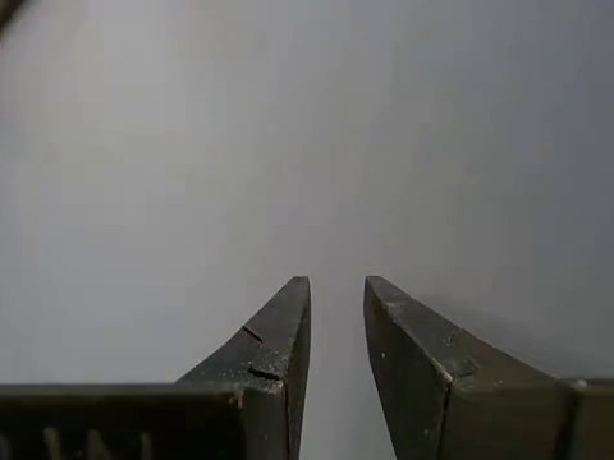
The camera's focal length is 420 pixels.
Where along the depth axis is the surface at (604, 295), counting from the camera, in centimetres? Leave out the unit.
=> 10.9
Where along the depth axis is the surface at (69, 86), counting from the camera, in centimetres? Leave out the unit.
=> 37.4
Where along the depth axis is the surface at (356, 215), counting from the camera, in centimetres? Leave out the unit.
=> 16.0
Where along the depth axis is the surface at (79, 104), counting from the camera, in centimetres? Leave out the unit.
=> 34.6
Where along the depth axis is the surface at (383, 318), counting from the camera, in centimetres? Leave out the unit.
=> 8.6
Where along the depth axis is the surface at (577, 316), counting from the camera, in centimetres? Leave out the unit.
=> 11.1
